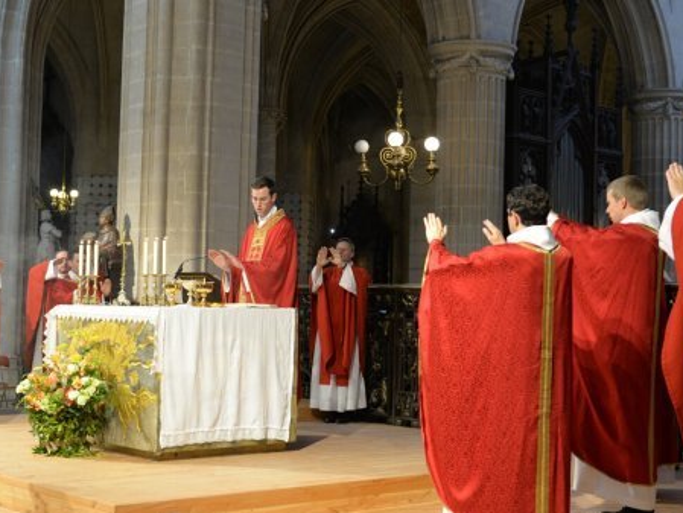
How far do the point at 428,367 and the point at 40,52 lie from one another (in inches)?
462

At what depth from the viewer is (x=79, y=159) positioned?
2142 cm

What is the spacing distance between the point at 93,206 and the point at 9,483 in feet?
49.0

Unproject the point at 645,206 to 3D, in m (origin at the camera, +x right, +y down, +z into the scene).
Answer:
(1.76, -0.29, 6.58)

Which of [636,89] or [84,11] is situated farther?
[84,11]

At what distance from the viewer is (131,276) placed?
9767 mm

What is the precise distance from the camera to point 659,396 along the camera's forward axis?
21.6 feet

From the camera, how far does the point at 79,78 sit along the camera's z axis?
21632 millimetres

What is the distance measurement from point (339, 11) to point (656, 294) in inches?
682

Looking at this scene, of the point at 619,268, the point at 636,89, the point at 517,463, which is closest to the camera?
the point at 517,463

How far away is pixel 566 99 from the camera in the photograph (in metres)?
16.9

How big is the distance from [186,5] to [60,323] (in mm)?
3237

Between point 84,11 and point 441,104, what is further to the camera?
point 84,11

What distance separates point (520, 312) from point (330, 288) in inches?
189

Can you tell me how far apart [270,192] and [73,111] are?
16.5 m

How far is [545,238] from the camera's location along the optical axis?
5436mm

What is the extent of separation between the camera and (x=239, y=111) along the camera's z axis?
1011 cm

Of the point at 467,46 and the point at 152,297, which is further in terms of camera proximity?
the point at 467,46

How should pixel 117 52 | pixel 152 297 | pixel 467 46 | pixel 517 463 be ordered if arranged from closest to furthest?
pixel 517 463
pixel 152 297
pixel 467 46
pixel 117 52

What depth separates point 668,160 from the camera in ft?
58.1

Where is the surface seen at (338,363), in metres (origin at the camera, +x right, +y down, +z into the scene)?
(-0.03, 0.94, 10.00)

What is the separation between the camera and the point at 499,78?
1518 centimetres

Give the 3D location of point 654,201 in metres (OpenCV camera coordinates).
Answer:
(4.87, -0.85, 17.71)
